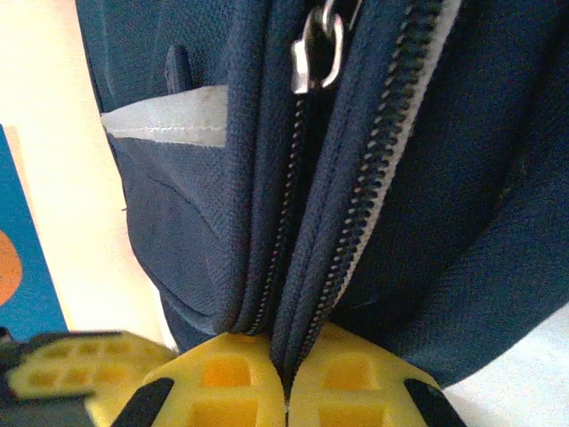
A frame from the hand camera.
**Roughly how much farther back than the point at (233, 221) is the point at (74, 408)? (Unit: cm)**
5.2 cm

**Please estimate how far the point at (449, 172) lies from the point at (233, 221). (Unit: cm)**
4.6 cm

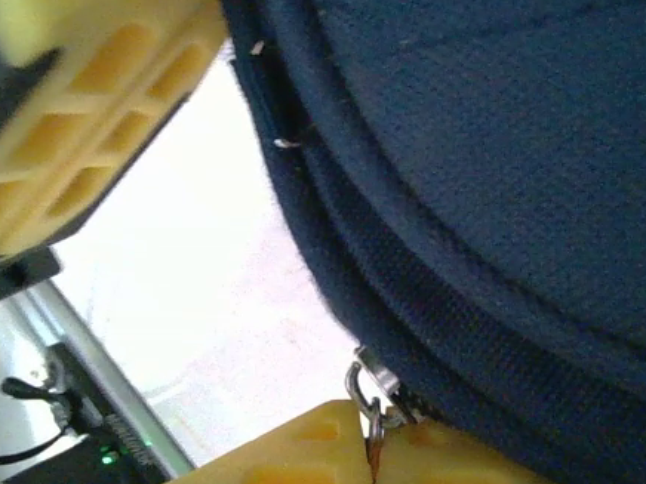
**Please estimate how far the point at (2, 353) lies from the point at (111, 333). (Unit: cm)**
24.6 cm

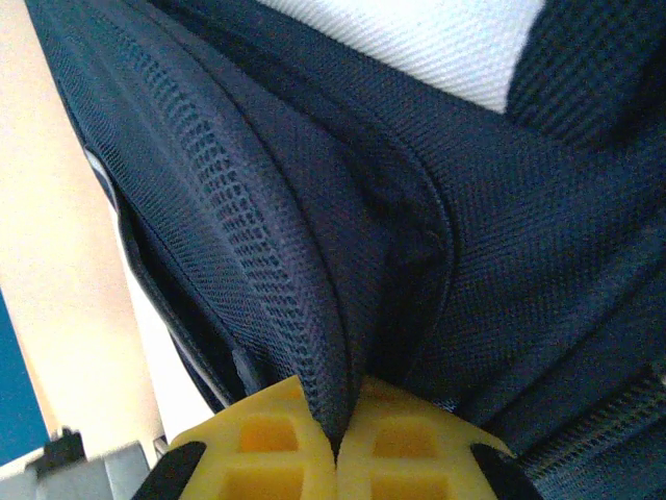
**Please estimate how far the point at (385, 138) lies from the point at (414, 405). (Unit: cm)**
5.2 cm

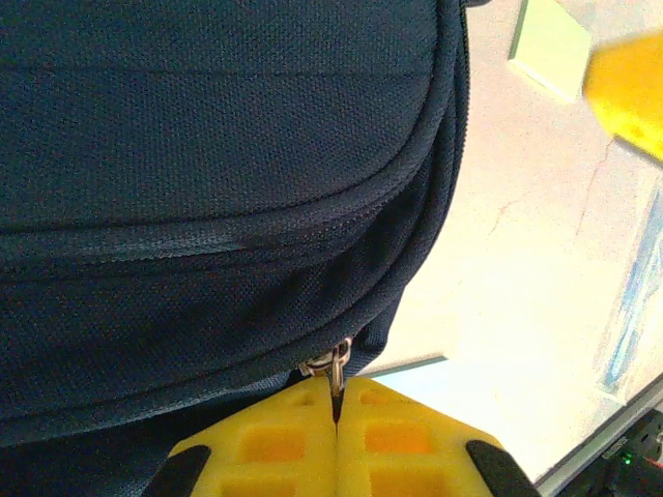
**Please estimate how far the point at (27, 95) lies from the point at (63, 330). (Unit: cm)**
3.9 cm

